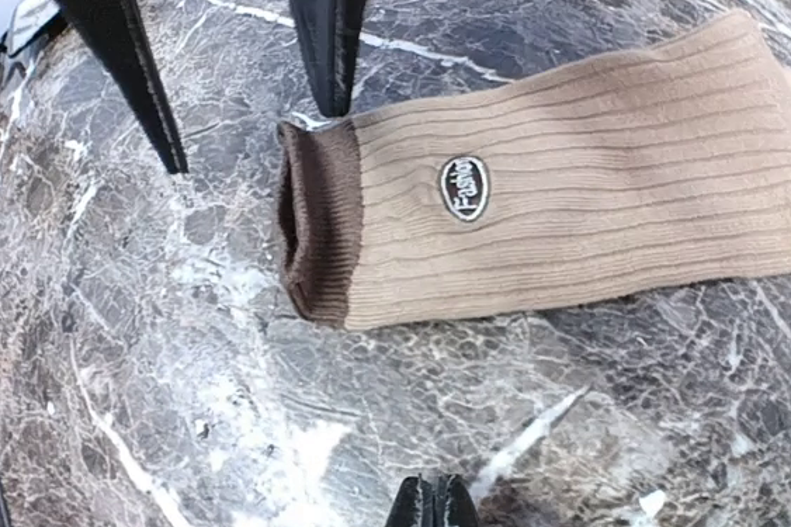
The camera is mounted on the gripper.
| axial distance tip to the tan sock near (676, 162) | 0.06 m |
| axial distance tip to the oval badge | 0.07 m |
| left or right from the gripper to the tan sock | right |
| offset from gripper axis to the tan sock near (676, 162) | right by 0.07 m, up by 0.06 m |
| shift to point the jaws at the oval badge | right by 0.01 m, up by 0.05 m |
